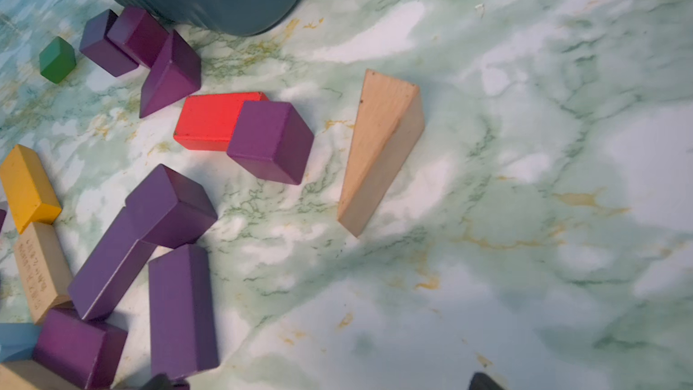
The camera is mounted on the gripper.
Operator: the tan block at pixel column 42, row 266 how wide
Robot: 3.2 centimetres
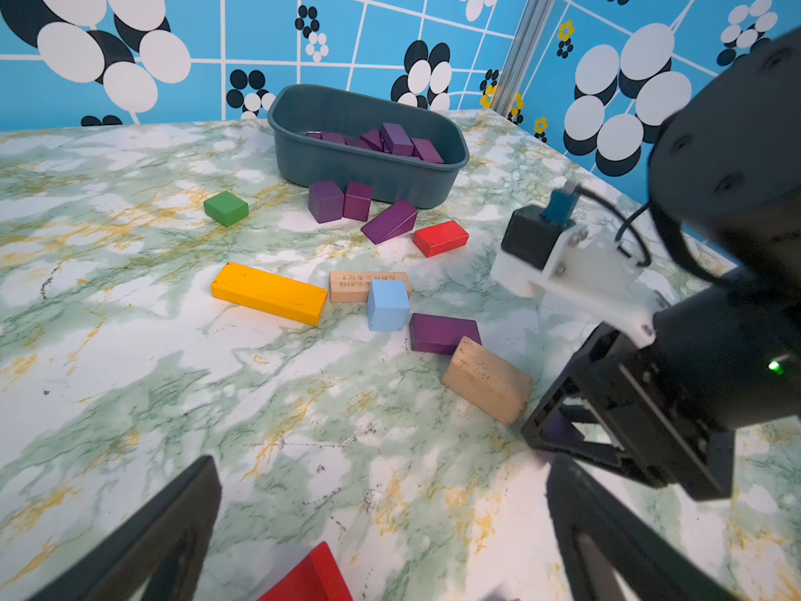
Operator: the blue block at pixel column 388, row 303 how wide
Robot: 3.8 centimetres
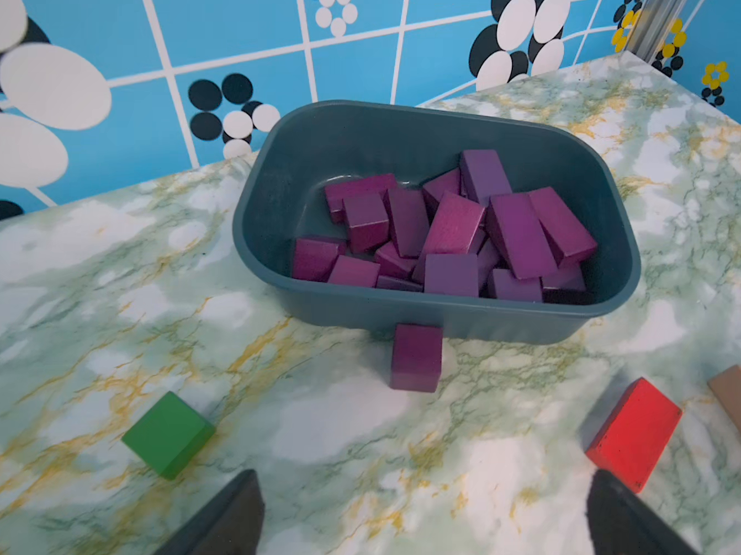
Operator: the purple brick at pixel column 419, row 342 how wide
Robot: 2.9 centimetres
